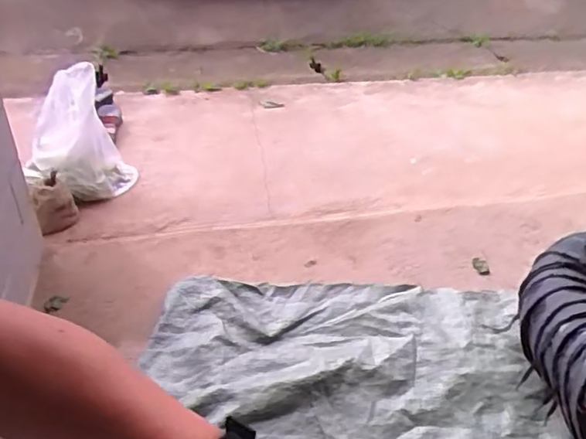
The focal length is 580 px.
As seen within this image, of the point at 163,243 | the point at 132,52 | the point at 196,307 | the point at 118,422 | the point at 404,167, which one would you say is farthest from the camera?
the point at 132,52

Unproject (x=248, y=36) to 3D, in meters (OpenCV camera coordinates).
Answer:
(-0.200, -0.823, 2.592)

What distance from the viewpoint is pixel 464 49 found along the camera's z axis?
100.14 inches

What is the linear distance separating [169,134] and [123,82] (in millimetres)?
559

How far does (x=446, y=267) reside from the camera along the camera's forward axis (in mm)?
1278

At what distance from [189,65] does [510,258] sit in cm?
144.1

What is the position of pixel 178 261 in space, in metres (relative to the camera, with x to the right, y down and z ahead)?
(-0.240, 0.089, 1.213)

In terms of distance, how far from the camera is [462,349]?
1044mm

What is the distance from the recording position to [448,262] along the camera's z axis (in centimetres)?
128.9

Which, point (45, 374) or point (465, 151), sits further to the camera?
point (465, 151)

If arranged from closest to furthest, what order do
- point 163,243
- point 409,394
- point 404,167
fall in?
point 409,394 < point 163,243 < point 404,167

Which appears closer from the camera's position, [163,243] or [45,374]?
[45,374]

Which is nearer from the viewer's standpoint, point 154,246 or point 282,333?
point 282,333

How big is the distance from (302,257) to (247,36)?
64.84 inches

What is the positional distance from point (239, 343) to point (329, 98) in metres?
1.122

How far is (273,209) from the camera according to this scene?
1.388 meters

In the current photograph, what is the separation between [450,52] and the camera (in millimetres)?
2554

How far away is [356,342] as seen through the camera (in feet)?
3.446

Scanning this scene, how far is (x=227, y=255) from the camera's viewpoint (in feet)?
4.037

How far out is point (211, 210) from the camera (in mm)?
1394

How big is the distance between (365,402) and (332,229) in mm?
464

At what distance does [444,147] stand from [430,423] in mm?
1008

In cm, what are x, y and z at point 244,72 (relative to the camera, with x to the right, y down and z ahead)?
(-19.2, -58.5, 228.5)
